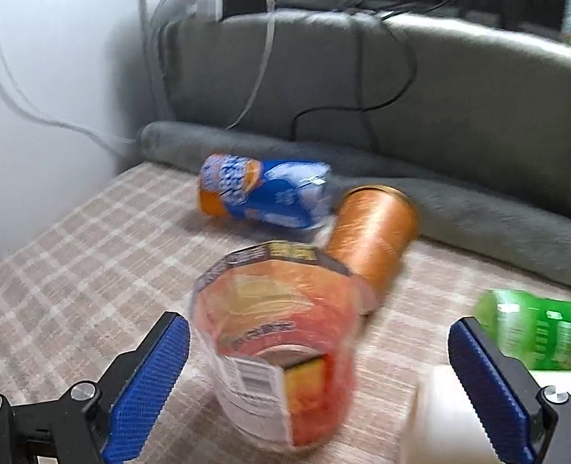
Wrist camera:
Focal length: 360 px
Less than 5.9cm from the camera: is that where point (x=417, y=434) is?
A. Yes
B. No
B
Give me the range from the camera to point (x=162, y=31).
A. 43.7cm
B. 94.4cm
A
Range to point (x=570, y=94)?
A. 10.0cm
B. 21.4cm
B
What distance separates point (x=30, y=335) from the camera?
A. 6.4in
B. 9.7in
B
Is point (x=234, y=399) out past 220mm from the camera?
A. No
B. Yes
A
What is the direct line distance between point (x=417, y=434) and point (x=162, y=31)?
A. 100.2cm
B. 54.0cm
B
